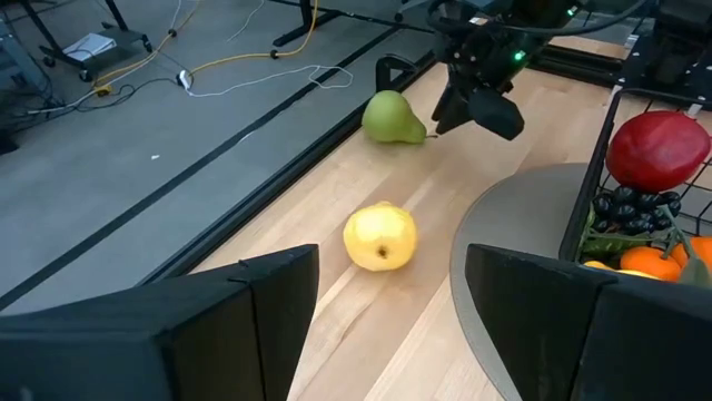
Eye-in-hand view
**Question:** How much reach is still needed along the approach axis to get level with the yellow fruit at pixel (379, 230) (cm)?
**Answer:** 26.1 centimetres from the fingertips.

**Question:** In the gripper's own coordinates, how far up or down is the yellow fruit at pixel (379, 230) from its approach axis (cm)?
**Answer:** Shift 10.3 centimetres down.

